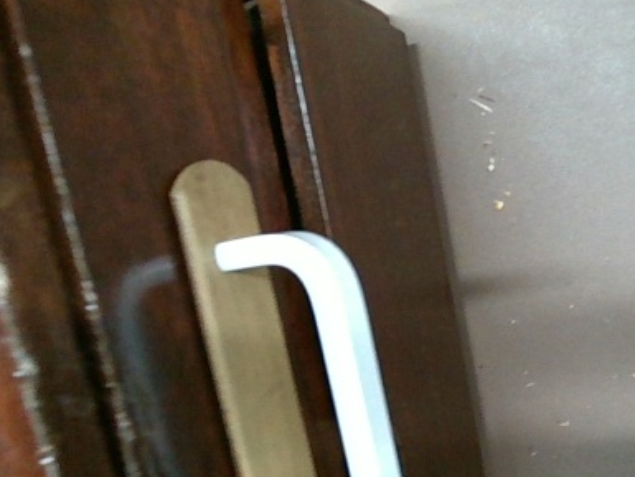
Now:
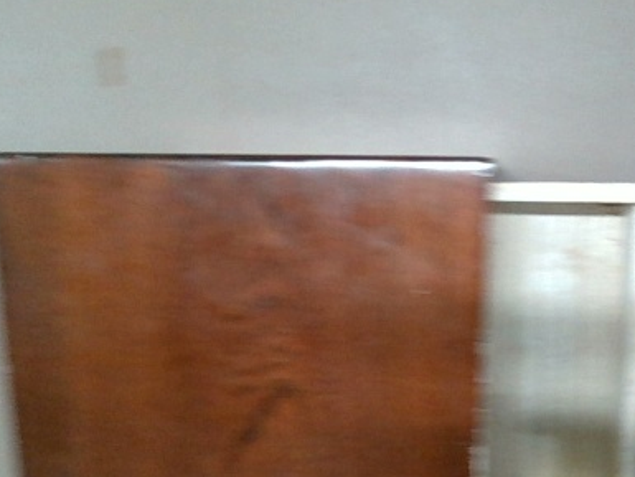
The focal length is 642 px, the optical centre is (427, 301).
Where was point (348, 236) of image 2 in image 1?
out of view
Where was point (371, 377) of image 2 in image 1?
out of view
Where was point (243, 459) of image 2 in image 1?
out of view
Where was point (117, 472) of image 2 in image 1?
out of view
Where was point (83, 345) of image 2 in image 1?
out of view
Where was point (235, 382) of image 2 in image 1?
out of view
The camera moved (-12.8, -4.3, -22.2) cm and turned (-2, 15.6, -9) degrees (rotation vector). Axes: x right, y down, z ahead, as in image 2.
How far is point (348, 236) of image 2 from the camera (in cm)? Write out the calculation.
Match in image 1: out of view, so can't triangulate
Depth by eye: about 30.8 cm
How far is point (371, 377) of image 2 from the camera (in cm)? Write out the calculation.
Match in image 1: out of view, so can't triangulate
Depth by eye: about 32.0 cm
